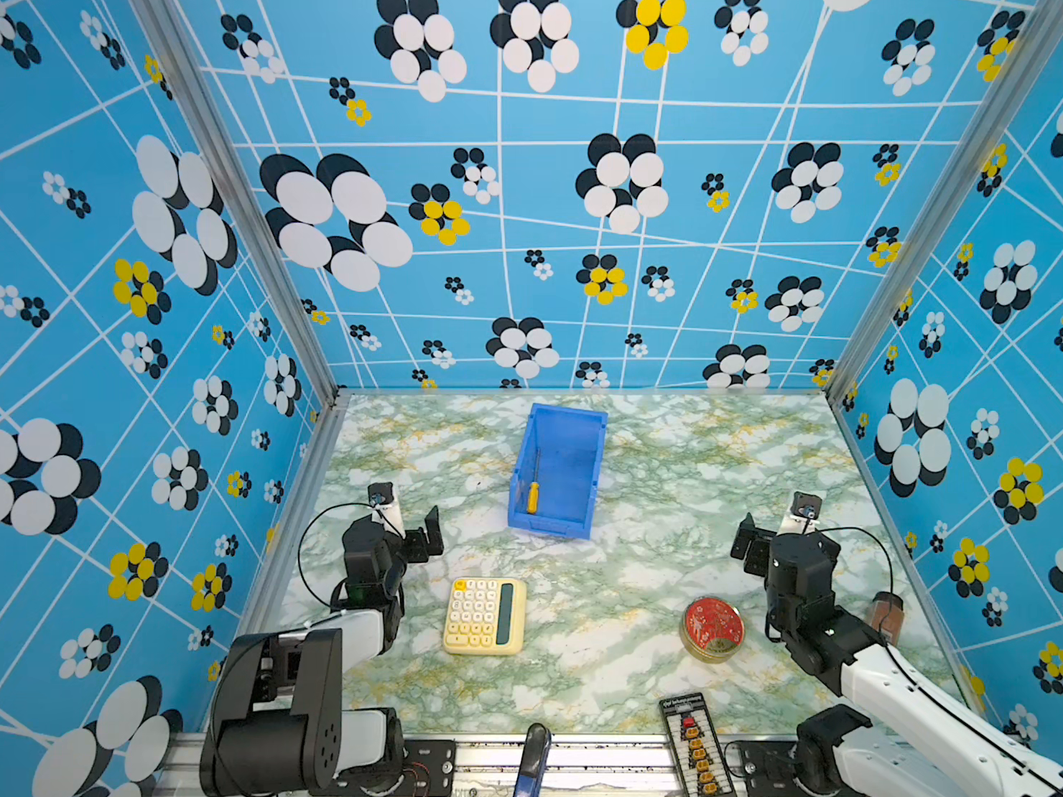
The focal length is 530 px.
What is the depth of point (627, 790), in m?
0.73
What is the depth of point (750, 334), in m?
1.12
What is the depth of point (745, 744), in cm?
76.4
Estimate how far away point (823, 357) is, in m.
1.19
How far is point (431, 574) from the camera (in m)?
0.94
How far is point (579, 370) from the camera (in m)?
1.23
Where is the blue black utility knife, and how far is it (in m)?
(539, 737), 0.732 m
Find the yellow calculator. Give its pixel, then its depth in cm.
(488, 616), 87.3 cm
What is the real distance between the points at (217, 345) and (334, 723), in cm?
68.1
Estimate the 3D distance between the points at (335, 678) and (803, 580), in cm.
51.2
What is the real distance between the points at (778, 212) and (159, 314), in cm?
99.6
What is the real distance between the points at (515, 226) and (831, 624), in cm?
80.1
